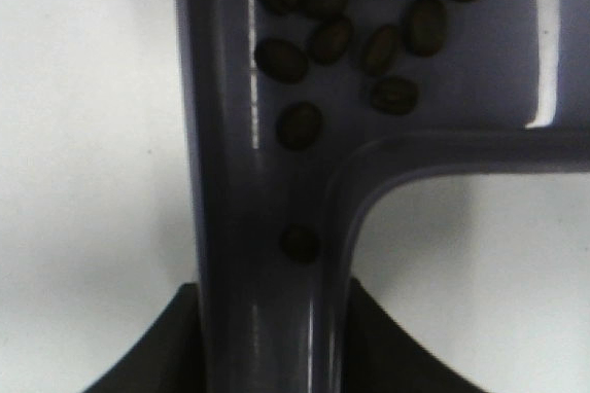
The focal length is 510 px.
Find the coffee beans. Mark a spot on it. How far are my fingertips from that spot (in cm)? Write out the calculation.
Where the fingertips would meet: at (263, 317), depth: about 12.1 cm
Coffee beans: at (332, 36), depth: about 11.6 cm
Ahead = object depth - fingertip depth = 11.6 - 12.1 = -0.5 cm
Right of the fingertips: about 1.6 cm
Down from the fingertips: about -6.6 cm
Total distance = sqrt(ahead^2 + right^2 + down^2) = sqrt((-0.5)^2 + 1.6^2 + (-6.6)^2) = 6.8 cm
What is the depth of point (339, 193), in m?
0.131
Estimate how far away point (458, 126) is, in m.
0.126
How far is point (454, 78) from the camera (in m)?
0.122
